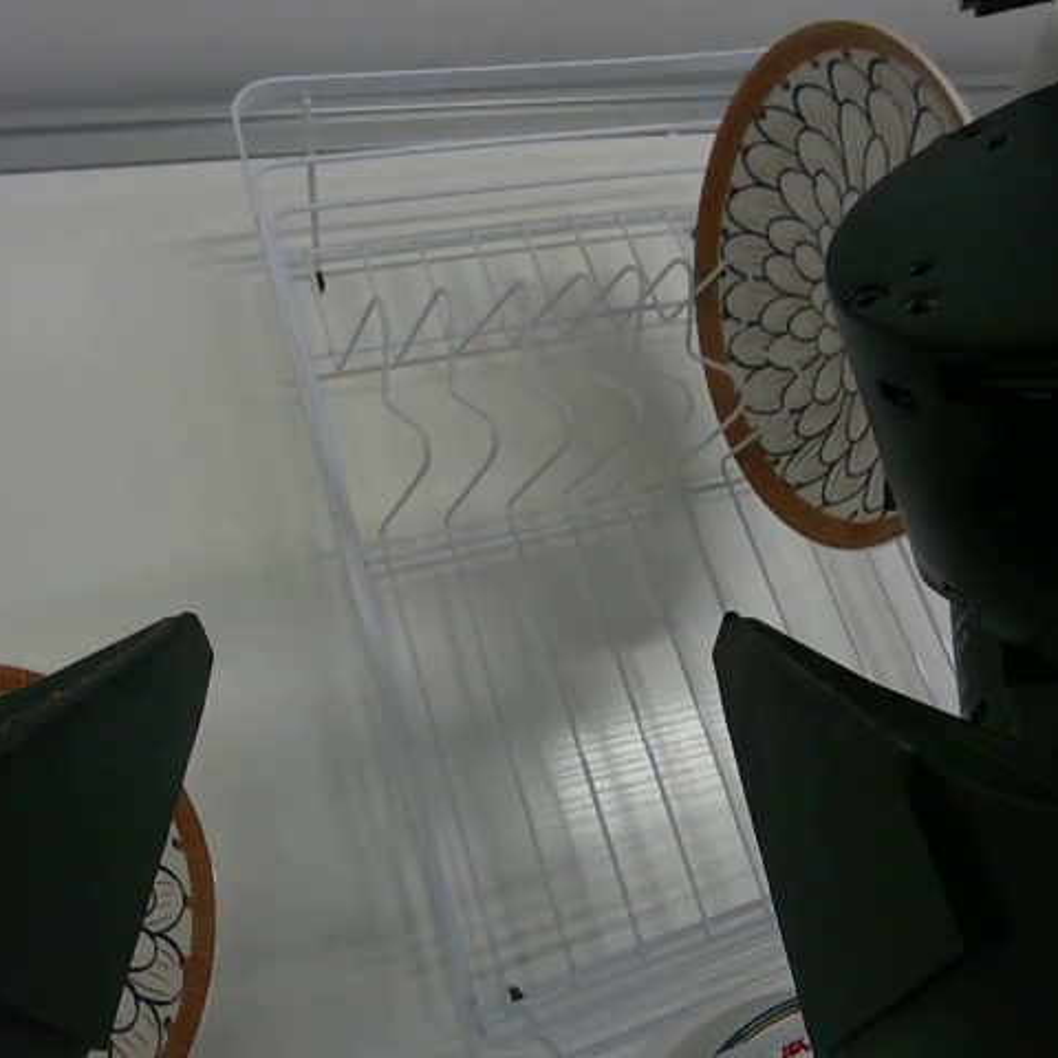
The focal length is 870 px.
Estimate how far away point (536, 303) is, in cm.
48.9
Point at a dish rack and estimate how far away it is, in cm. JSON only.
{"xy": [554, 527], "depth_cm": 44.0}
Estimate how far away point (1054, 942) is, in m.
0.061
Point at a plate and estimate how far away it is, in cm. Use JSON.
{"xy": [843, 100], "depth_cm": 31.2}
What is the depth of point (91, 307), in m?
0.436
